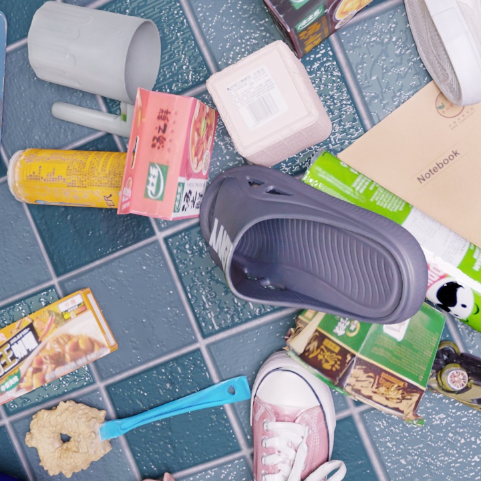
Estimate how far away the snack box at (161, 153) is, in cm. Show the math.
Edge pixels: (179, 95), (157, 218)
True span parallel to the image plane ≈ 11.9 cm
Span in pixels = √((179 - 157)² + (218 - 95)²) = 125 px
Focal length ≈ 610 px
Distance from the camera = focal length × true span / span in pixels = 610 × 11.9 / 125 = 58.1 cm
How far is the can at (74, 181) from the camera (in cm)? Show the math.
Edge pixels: (7, 173), (122, 179)
True span parallel to the image plane ≈ 11.9 cm
Span in pixels = √((122 - 7)² + (179 - 173)²) = 115 px
Distance from the camera = focal length × true span / span in pixels = 610 × 11.9 / 115 = 63.1 cm
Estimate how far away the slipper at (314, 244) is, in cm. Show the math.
Edge pixels: (200, 226), (427, 266)
True span parallel to the image plane ≈ 20.1 cm
Span in pixels = √((427 - 200)² + (266 - 226)²) = 230 px
Distance from the camera = focal length × true span / span in pixels = 610 × 20.1 / 230 = 53.3 cm
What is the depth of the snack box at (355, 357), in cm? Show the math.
Edge pixels: (284, 348), (437, 348)
True span parallel to the image plane ≈ 14.2 cm
Span in pixels = 437 - 284 = 153 px
Distance from the camera = focal length × true span / span in pixels = 610 × 14.2 / 153 = 56.6 cm
